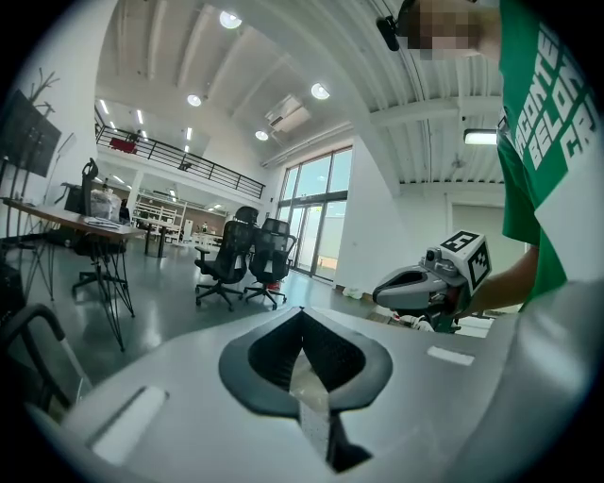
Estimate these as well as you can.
> What depth would a depth sensor at the camera report for the surface at (x=221, y=248) (feet)? Reply in plain English.
Close to 4.5 feet.
> Depth difference? the surface at (x=317, y=121) vs. the surface at (x=187, y=274). (in feet) Reply in plain English.
Just about 7.1 feet.
> Which object, the surface at (x=195, y=321) or the surface at (x=272, y=224), has more distance to the camera? Reply in plain English.
The surface at (x=272, y=224) lies farther out.
